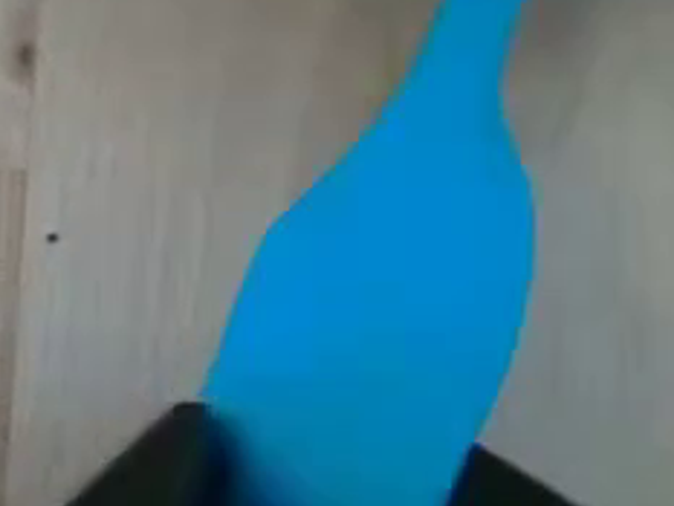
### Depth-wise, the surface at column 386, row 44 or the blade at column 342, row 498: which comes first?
The blade at column 342, row 498

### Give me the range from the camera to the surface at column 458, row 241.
8.2 cm

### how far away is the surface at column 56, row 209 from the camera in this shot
9.5 cm

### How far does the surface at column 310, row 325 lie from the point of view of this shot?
8.4 cm

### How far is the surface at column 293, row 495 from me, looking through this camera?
8.3 cm

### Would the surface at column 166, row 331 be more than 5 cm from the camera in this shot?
Yep

